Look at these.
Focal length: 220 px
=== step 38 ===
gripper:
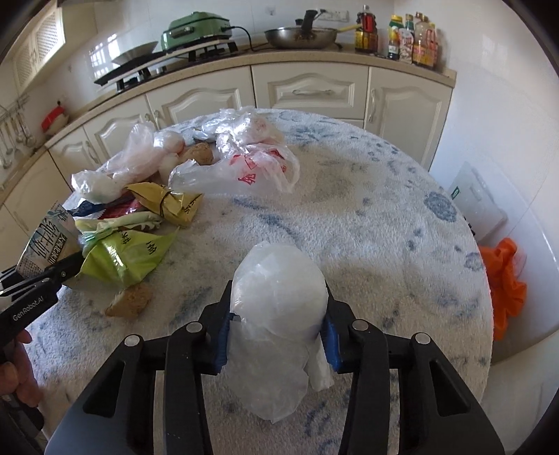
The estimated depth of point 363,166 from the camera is 20.1 cm.
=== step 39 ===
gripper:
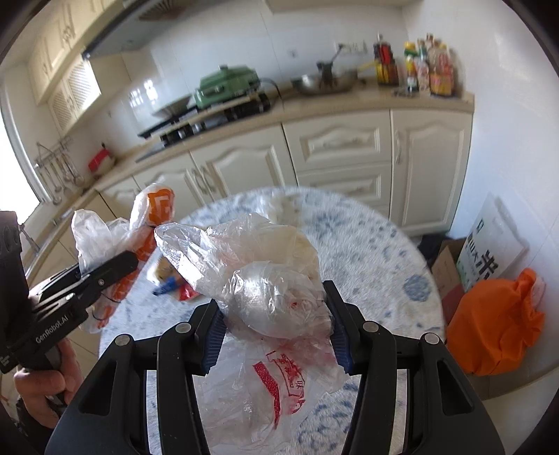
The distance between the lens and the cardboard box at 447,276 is 70.3 cm.
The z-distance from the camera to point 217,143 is 77.8 cm.
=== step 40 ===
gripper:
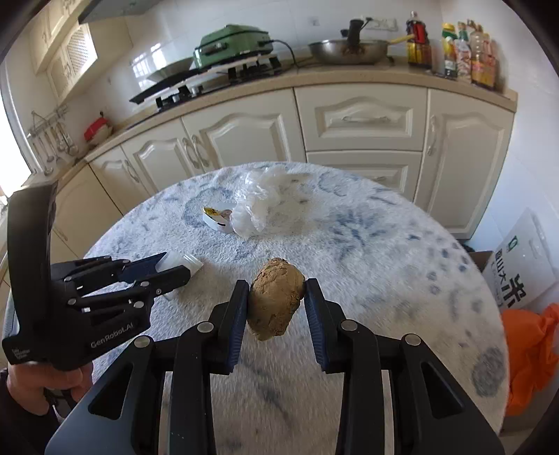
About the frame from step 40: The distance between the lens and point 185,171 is 81.9 cm.
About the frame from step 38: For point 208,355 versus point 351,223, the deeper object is point 351,223.
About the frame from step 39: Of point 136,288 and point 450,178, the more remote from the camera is point 450,178.
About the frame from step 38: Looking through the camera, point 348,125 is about 26.7 cm away.
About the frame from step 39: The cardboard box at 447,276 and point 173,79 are 187.6 cm apart.
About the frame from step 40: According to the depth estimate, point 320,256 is 17.4 cm from the camera.
